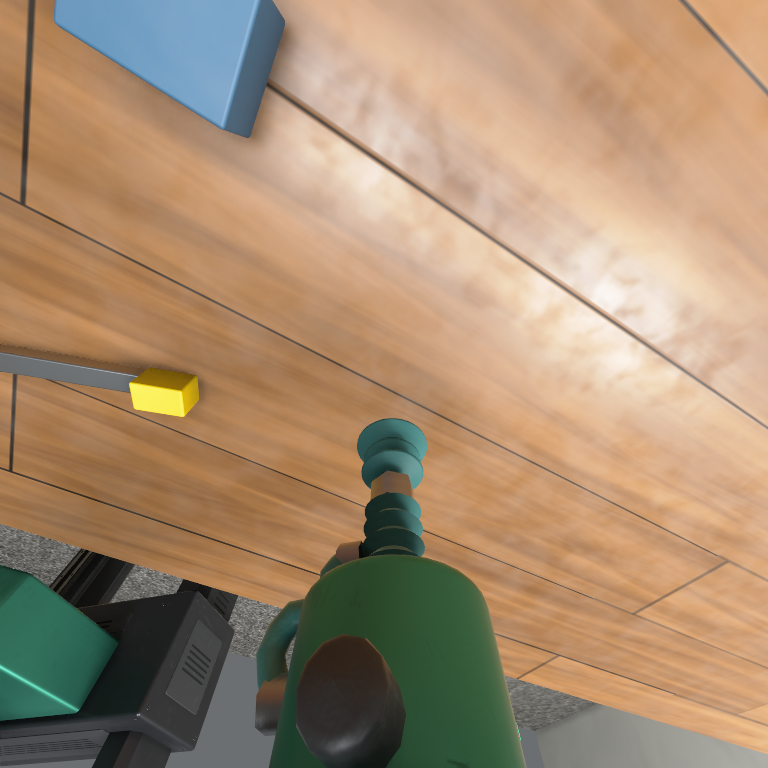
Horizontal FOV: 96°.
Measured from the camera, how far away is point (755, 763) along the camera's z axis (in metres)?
1.92

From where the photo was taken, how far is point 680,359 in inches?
11.06

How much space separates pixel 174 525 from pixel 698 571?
0.63 meters

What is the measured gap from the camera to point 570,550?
1.331 ft

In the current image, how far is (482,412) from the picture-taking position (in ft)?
1.01

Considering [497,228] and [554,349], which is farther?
[554,349]

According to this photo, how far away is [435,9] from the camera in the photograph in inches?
7.14

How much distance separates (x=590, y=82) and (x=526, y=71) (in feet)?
0.12

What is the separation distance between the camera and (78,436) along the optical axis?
328mm

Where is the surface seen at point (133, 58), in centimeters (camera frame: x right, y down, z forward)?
(-11.8, -15.3, 16.2)

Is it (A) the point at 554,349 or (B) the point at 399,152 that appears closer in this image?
(B) the point at 399,152

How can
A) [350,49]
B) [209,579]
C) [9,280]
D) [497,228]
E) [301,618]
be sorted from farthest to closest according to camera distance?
[209,579] > [9,280] > [497,228] > [350,49] > [301,618]

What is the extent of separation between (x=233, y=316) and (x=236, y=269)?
37mm

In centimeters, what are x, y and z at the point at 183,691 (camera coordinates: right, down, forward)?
(-31.4, 48.2, 53.9)

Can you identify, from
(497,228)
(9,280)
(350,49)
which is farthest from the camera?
(9,280)

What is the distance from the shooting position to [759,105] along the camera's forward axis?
0.655 ft

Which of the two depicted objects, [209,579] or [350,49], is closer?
[350,49]

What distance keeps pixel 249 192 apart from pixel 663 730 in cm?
375.8

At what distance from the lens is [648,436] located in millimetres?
320

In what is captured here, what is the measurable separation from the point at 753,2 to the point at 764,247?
0.456 feet

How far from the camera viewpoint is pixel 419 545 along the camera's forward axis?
86mm

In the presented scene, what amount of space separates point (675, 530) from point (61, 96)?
0.64 meters

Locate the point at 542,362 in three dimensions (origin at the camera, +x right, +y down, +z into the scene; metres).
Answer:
(0.131, -0.018, 0.284)
